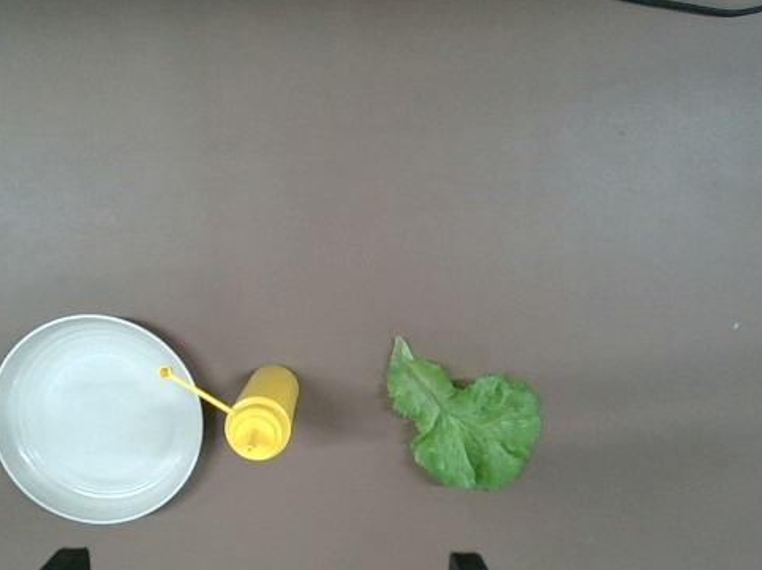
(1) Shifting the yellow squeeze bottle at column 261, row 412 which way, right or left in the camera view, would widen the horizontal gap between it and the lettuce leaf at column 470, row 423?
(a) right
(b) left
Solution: (b) left
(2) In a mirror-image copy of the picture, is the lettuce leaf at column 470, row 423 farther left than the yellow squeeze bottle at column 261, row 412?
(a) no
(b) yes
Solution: (b) yes
